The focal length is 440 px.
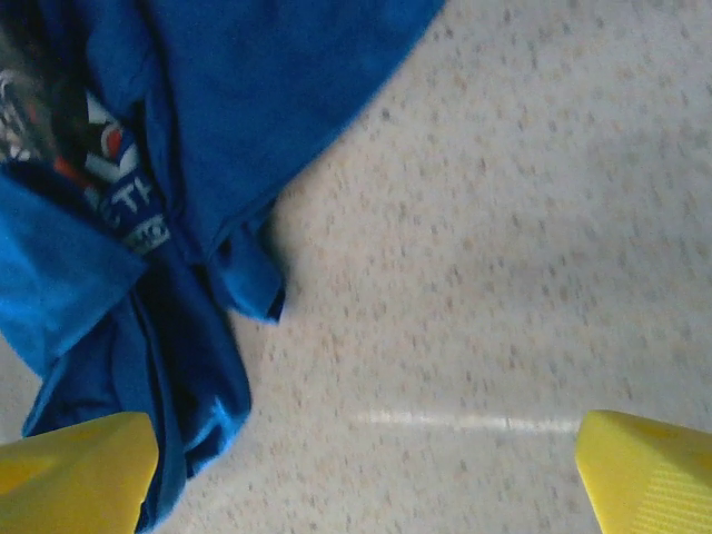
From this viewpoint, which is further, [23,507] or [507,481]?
[507,481]

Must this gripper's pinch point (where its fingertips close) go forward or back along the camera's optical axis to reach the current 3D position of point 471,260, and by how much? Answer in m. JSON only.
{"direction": "forward", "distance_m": 0.066}

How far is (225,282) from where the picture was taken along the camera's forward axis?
0.20 metres

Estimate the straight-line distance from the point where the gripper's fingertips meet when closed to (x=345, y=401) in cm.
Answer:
11.3

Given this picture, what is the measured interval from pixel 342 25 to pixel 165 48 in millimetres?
83

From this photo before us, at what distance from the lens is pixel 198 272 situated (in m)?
0.22

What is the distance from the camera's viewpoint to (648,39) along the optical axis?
12.1cm

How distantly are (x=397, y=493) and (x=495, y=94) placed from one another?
171mm

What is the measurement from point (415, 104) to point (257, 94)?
65 millimetres

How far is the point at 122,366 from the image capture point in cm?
21.8

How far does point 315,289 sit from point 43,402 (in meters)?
0.16

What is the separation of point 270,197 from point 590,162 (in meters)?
0.12

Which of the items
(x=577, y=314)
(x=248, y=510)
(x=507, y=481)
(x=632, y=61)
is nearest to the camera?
(x=632, y=61)

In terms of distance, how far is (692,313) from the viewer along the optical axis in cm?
12.8

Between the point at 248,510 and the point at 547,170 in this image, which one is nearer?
the point at 547,170

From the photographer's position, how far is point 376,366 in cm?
19.0

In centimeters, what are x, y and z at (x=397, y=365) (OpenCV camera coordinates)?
(1.7, 4.0, 18.4)

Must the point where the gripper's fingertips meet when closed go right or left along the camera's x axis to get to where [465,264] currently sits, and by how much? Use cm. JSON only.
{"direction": "right", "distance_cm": 3.8}

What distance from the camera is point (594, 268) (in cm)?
13.9

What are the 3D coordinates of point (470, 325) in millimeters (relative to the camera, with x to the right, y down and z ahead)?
(42, 20, 164)

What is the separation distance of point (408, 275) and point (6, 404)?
1.505 feet

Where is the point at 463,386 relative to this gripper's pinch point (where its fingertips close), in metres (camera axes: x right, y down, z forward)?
(0.040, 0.011, 0.078)

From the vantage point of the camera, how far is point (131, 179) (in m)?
0.20

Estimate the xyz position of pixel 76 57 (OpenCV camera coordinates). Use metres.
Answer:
(-0.128, -0.097, 0.195)

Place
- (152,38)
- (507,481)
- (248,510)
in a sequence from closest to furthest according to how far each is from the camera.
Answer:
(507,481), (152,38), (248,510)

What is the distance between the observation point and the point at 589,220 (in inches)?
5.41

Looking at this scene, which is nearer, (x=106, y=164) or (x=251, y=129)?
(x=251, y=129)
